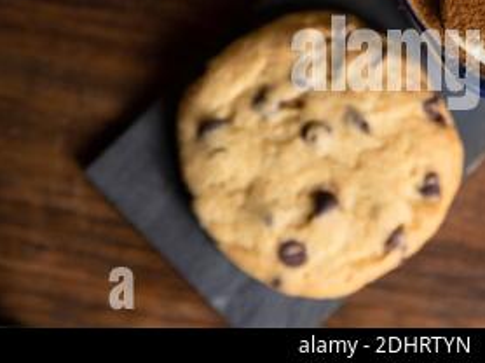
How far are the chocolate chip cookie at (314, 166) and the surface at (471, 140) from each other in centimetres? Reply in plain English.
Around 5.9 cm.

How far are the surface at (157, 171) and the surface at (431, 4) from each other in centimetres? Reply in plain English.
Around 11.7 cm.

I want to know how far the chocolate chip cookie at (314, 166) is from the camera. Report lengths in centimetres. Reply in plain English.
The camera is 46.1 cm from the chocolate chip cookie at (314, 166).

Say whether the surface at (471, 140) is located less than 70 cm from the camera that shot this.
Yes.

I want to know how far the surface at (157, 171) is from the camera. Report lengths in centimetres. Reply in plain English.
It's about 47.3 cm away.

